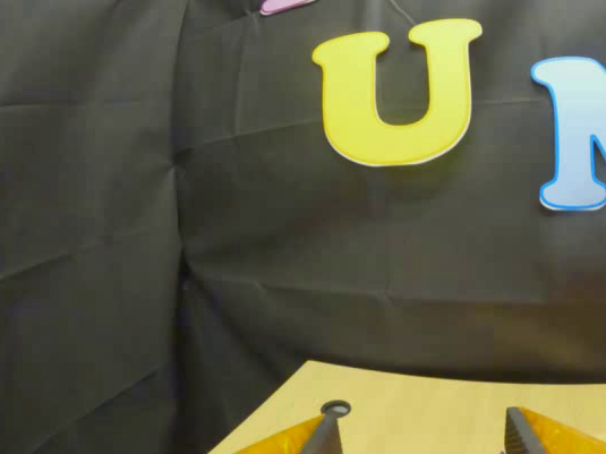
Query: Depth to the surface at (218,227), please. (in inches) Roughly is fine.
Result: 40
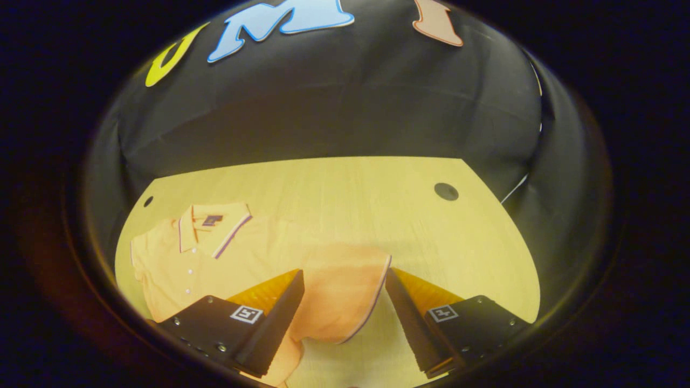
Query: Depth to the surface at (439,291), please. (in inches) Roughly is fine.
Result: 4
